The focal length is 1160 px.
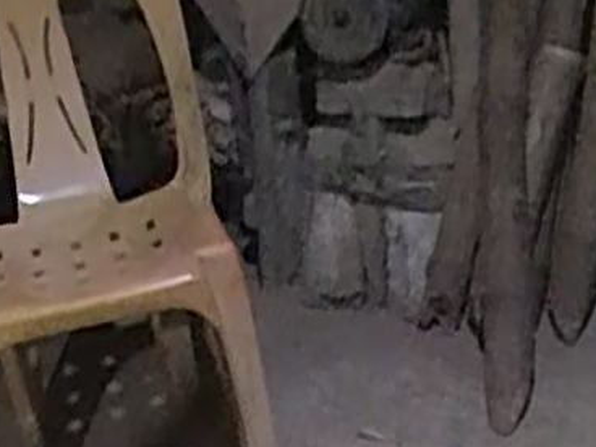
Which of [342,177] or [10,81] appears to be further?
[342,177]

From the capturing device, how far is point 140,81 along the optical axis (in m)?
1.512

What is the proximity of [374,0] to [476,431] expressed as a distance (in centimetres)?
60.6

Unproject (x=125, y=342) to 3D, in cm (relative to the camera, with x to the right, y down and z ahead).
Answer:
(-25.5, 17.6, 172.2)

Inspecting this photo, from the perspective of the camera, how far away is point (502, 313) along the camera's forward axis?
1.683 m

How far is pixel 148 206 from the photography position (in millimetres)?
1422

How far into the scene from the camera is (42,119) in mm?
1491

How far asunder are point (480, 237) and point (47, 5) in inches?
28.00

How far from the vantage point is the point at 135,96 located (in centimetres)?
151.8

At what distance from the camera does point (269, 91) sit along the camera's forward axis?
6.088 ft

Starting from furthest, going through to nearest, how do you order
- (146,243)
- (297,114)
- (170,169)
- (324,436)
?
(297,114) > (324,436) > (170,169) > (146,243)

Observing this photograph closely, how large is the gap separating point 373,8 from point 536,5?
230mm

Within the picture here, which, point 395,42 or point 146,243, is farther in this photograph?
point 395,42

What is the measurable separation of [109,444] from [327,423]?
1.106ft

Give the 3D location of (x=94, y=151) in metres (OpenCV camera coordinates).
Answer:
(-0.268, -0.095, 1.541)

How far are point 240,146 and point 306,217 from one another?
0.168m

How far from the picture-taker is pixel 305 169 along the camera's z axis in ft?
6.091

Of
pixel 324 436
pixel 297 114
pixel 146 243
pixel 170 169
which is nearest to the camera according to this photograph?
pixel 146 243

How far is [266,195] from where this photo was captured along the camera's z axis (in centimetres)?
191.6

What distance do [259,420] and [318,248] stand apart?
0.542 m

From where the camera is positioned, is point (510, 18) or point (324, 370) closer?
point (510, 18)

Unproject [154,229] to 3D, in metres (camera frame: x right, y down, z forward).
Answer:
(-0.170, 0.007, 1.382)

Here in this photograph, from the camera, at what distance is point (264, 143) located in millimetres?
1901
